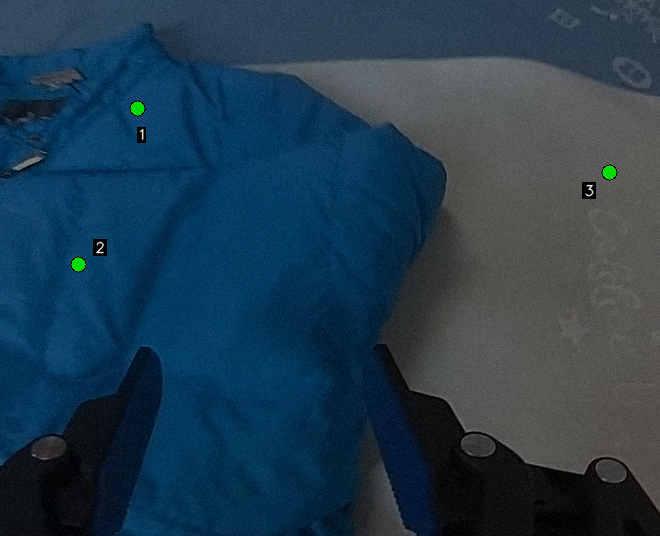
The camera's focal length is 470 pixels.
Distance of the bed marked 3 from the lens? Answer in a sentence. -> Relative to the camera, the bed marked 3 sits at a depth of 8.4 inches.
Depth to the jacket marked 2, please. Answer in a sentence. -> The jacket marked 2 lies at roughly 7.3 inches from the camera.
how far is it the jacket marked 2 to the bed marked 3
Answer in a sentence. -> The jacket marked 2 and the bed marked 3 sit about 10.3 inches from each other.
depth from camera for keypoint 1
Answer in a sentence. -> In camera coordinates, keypoint 1 has a depth of 9.0 inches.
